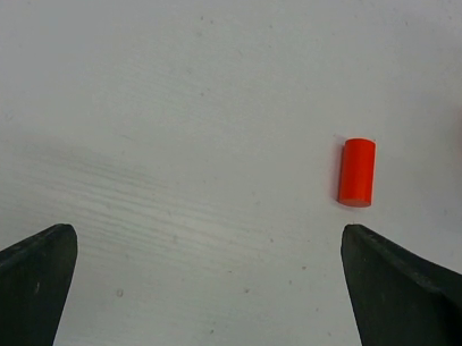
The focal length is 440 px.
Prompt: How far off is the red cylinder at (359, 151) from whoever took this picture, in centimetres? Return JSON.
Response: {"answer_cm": 34}

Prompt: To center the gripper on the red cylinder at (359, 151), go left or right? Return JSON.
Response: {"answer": "right"}

